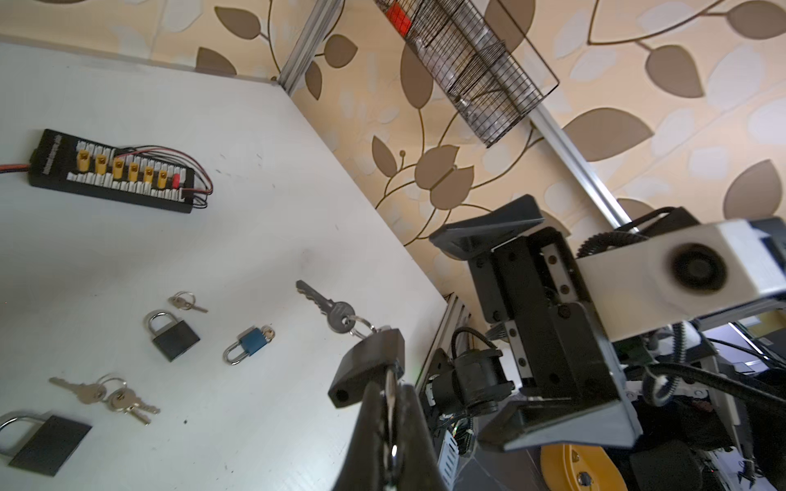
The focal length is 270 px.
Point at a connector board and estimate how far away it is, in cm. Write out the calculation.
Pixel: (75, 164)
Opposite edges: (108, 199), (117, 149)
Size in pixels = sqrt((117 - 108)^2 + (199 - 149)^2) = 51 px
True size ≈ 6.3 cm
Distance from the camera = focal length * true size / size in pixels = 270 * 6.3 / 51 = 33.4 cm
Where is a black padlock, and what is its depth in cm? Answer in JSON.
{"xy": [176, 338], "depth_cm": 29.5}
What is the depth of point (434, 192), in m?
0.727
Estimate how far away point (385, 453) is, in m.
0.068
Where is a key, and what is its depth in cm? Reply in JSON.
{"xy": [91, 393], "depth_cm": 24.1}
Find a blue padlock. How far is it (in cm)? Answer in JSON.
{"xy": [252, 341], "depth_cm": 34.6}
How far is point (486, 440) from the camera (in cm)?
13.1
